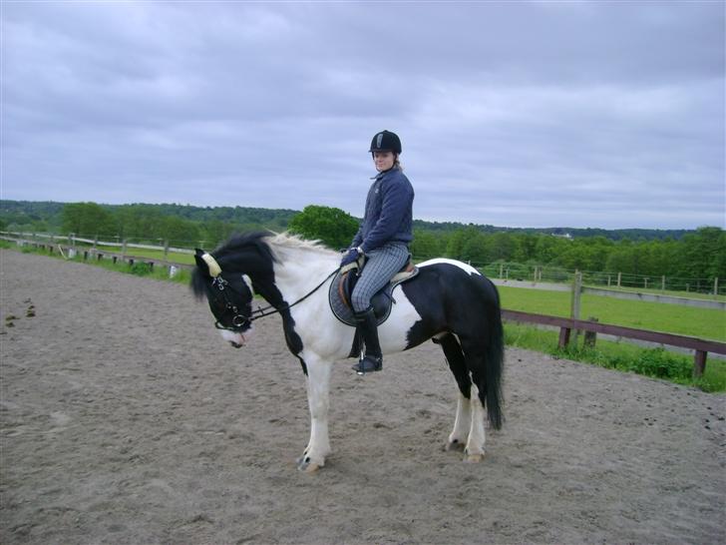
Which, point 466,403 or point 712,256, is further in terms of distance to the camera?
point 712,256

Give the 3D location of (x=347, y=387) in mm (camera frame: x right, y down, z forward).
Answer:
(-206, 1535, 6809)

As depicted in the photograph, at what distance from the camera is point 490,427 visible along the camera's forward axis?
5422mm

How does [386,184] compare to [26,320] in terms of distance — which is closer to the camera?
[386,184]

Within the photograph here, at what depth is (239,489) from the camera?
3969 millimetres

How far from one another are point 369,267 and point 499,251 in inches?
1339

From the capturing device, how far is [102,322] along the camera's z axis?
10086 millimetres

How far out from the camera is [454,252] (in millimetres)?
31172

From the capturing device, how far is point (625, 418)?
19.6 feet

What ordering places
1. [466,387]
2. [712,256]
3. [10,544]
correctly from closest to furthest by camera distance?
[10,544] → [466,387] → [712,256]

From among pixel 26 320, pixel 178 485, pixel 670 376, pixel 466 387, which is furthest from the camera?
pixel 26 320

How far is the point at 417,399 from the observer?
6.46 m

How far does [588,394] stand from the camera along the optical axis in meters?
6.88

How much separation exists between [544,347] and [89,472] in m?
7.81

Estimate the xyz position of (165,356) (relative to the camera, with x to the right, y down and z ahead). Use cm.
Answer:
(-309, 131, 797)

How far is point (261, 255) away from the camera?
461 cm

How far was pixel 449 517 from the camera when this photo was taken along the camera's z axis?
12.0 feet

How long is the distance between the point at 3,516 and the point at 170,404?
242 centimetres

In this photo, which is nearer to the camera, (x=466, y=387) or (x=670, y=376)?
(x=466, y=387)

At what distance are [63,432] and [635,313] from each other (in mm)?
17157

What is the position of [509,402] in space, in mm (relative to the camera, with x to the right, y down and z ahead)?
(1843, 1641, 6445)

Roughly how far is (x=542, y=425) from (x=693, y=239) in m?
37.8

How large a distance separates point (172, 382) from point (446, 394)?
361 centimetres
